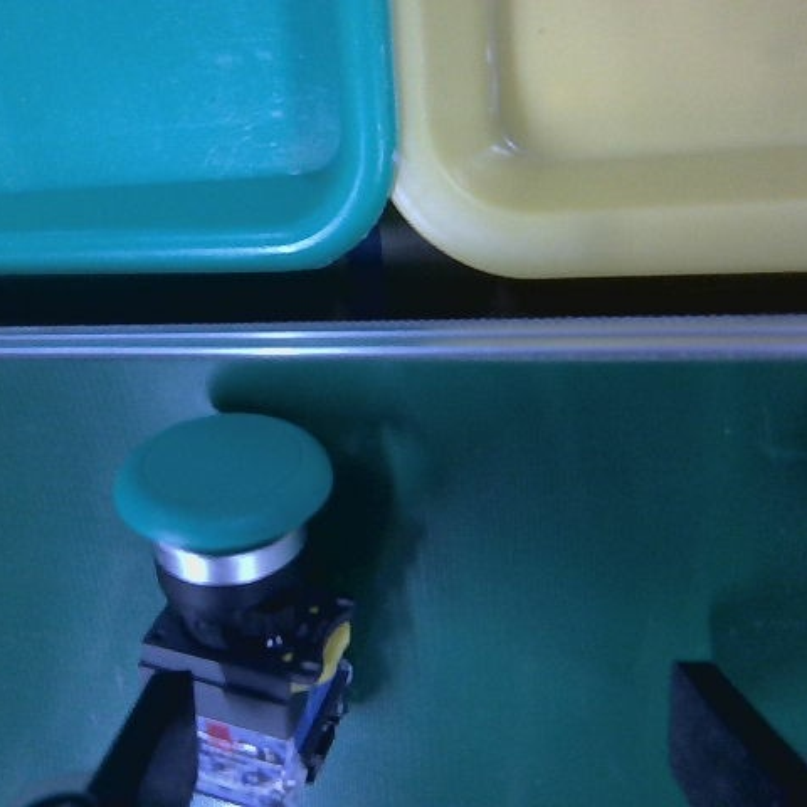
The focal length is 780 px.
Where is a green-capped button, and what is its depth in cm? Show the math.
Location: (222, 483)
Opposite edges: (116, 484), (330, 484)
Size in the image = 330 − 116 = 214 px
True size ≈ 4.0 cm
Distance = focal length × true size ÷ size in the image = 780 × 4.0 ÷ 214 = 14.6 cm
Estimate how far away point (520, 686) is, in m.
0.163
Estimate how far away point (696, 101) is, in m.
0.175
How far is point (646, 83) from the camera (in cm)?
17.7
